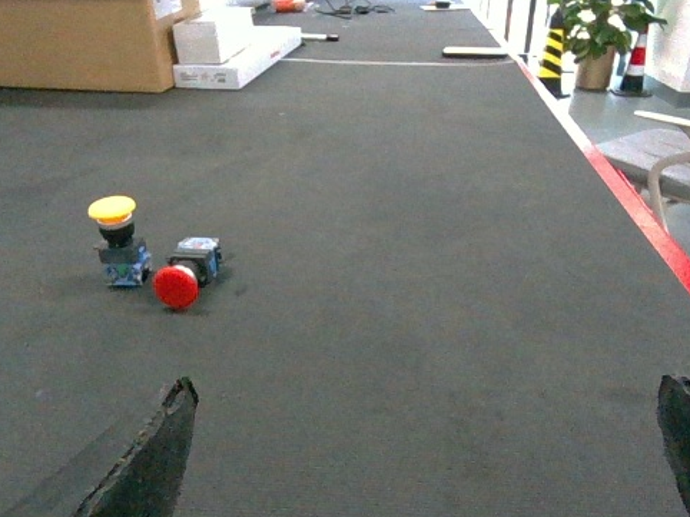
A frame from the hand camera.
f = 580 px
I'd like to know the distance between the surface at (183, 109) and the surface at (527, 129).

61.7 centimeters.

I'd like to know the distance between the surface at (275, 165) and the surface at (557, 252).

41.9 centimeters.

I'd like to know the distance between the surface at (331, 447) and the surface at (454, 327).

16.5 centimeters.

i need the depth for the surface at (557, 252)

60.2 centimeters.

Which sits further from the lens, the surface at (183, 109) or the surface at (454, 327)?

The surface at (183, 109).

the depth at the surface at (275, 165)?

83.6 centimeters.

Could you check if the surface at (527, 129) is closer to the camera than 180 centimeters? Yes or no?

Yes.

